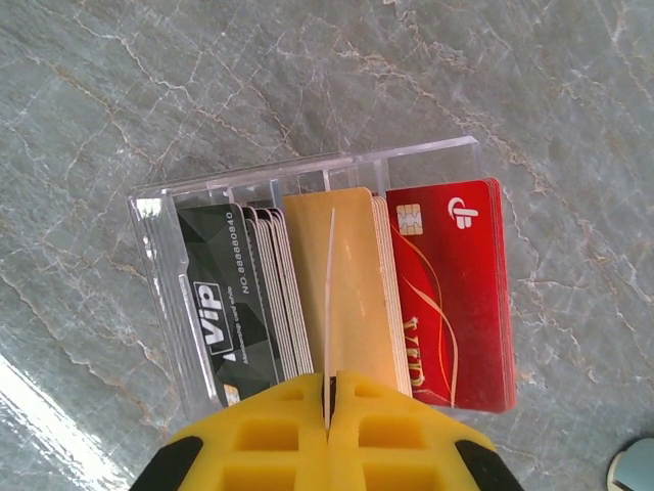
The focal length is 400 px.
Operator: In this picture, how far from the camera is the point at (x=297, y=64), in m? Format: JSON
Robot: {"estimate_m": 0.172}
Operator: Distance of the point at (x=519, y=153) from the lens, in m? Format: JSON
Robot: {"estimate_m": 0.213}
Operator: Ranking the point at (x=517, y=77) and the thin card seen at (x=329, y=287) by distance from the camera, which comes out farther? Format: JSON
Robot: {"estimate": "point at (x=517, y=77)"}
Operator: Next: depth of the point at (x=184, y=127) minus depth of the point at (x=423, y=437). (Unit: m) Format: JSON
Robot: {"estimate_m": 0.098}
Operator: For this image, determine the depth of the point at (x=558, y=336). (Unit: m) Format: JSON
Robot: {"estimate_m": 0.241}
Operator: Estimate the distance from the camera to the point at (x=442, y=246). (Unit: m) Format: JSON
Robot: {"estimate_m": 0.139}
